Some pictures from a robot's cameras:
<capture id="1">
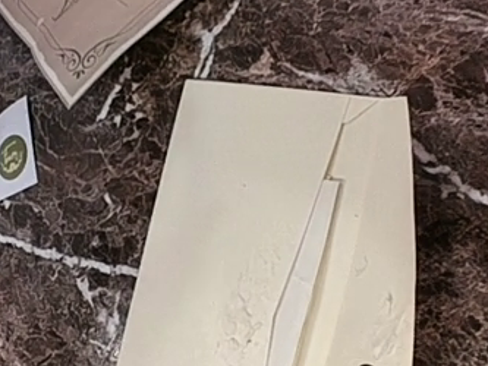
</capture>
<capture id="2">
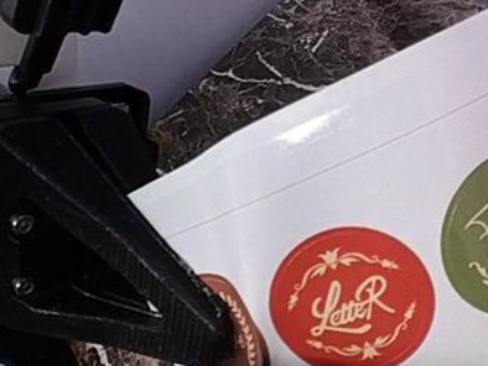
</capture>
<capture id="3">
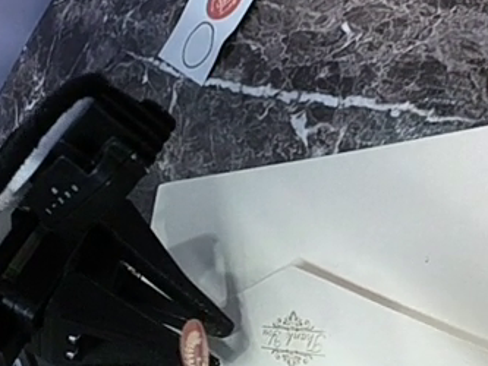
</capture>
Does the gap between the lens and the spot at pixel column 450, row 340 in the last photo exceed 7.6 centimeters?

Yes.

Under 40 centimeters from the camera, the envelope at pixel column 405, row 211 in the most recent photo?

Yes.

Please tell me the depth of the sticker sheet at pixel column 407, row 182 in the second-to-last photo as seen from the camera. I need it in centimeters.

8.8

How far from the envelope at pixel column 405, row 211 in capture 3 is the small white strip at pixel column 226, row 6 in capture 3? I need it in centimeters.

18.5

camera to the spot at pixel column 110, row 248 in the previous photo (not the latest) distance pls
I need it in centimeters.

11.6

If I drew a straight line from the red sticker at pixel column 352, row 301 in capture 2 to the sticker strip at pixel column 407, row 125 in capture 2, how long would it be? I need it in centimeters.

3.5

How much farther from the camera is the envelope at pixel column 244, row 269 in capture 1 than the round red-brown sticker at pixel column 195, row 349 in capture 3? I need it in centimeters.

13.7

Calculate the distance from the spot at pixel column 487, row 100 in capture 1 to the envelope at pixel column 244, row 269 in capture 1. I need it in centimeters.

14.0

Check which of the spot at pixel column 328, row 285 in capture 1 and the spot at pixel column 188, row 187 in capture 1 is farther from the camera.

spot at pixel column 188, row 187 in capture 1

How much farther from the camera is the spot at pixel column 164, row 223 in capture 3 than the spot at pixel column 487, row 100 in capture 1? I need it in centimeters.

7.5

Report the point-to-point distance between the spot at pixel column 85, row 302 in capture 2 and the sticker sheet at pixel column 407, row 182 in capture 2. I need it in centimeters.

9.3

